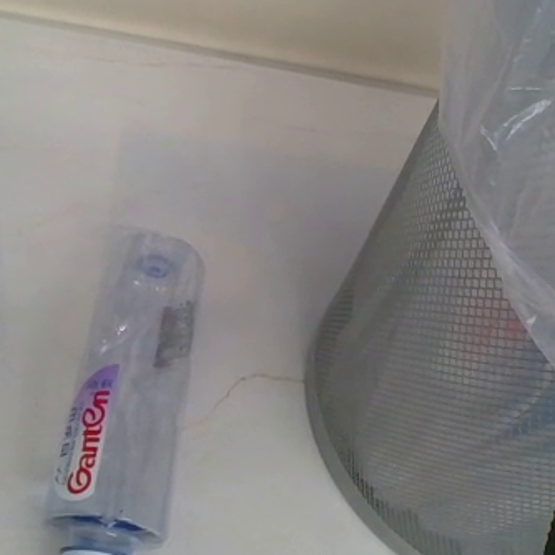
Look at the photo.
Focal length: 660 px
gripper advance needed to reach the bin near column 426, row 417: 17.0 cm.
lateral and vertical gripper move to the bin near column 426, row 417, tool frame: 9.4 cm right; 11.0 cm down.
